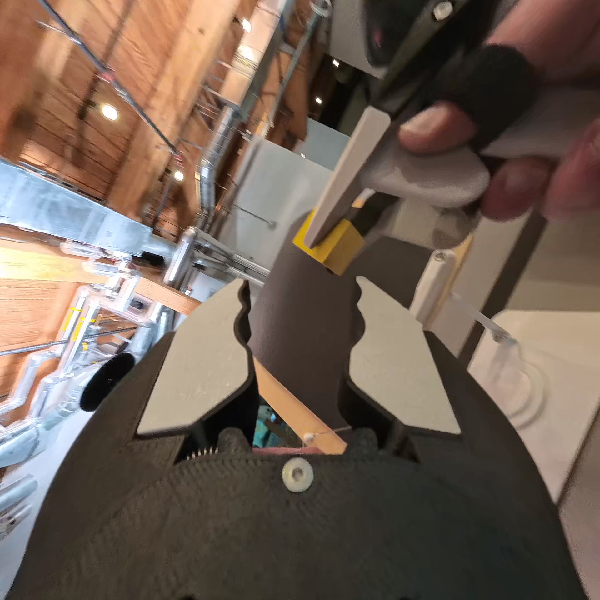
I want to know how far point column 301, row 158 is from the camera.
15 ft
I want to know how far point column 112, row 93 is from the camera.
8 ft
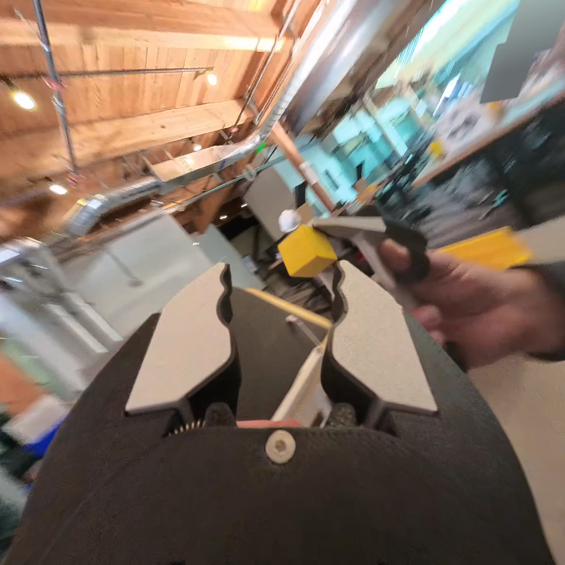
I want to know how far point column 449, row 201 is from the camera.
11 ft
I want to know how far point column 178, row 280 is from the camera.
15 ft
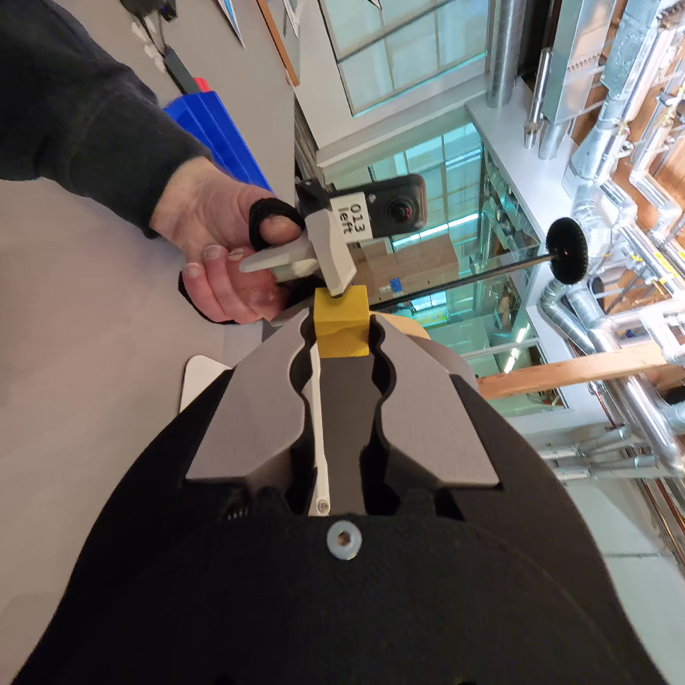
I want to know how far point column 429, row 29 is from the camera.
13 ft
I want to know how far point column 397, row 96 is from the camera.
15 ft
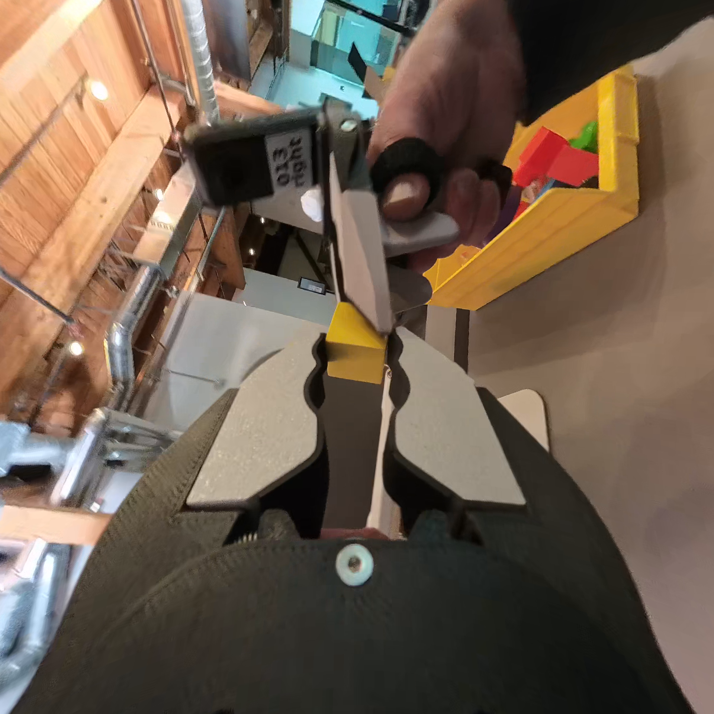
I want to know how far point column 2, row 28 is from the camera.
6 ft
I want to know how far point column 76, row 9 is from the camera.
7 ft
